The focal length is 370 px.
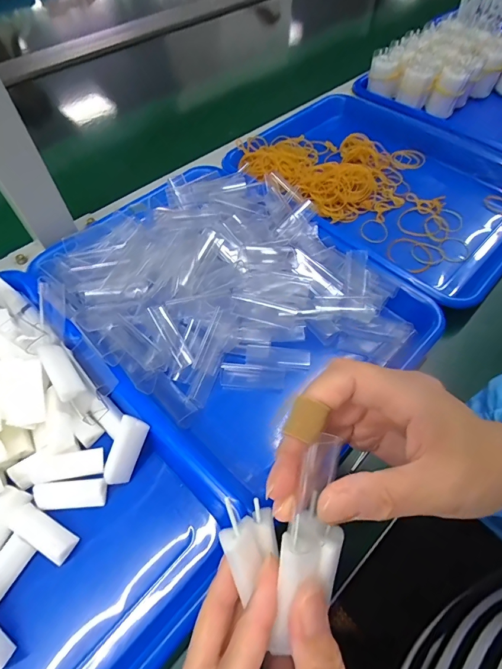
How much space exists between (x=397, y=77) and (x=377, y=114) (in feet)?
0.18

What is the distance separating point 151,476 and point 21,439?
100 millimetres

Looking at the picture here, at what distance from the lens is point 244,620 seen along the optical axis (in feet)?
0.55

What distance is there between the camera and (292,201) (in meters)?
0.41

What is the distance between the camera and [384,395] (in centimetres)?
17.7

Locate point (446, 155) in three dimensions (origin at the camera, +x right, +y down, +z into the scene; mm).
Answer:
(245, -225, 462)

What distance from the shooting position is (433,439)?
177mm

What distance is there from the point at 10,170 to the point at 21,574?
311mm

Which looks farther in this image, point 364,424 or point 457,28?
point 457,28

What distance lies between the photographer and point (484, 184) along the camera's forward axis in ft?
1.47

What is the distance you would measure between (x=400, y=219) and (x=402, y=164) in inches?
4.09

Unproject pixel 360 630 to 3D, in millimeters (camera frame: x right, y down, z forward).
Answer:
(121, 327, 406)

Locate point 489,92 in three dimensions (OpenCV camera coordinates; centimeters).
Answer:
(35.5, -36.2, 54.9)

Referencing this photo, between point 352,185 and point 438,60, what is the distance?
0.774 feet

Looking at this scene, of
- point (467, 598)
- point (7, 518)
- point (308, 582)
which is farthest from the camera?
point (467, 598)

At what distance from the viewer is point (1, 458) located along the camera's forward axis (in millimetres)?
257

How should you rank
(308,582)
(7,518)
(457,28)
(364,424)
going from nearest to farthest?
(308,582)
(364,424)
(7,518)
(457,28)

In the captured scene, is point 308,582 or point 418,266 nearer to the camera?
point 308,582

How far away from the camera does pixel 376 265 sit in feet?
1.14

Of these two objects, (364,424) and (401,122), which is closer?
(364,424)

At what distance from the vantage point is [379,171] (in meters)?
0.45

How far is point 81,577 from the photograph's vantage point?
0.803 ft

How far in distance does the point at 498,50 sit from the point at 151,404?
63.7 centimetres
